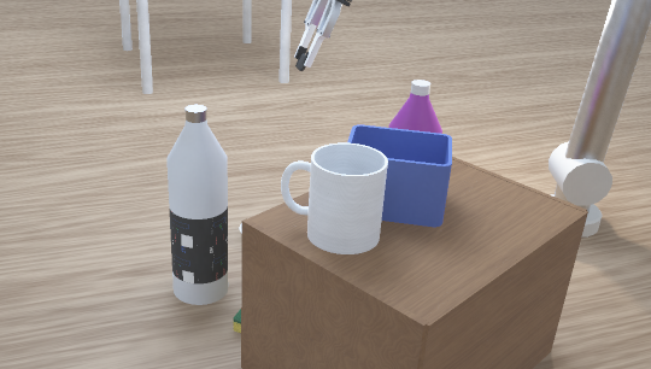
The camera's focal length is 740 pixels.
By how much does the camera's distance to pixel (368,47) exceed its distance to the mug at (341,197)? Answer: Approximately 157.7cm.
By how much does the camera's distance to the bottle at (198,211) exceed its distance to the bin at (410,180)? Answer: Approximately 16.3cm.
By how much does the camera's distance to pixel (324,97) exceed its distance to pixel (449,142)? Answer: Approximately 103.2cm.
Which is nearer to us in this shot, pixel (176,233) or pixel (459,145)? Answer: Pixel (176,233) is nearer the lens.
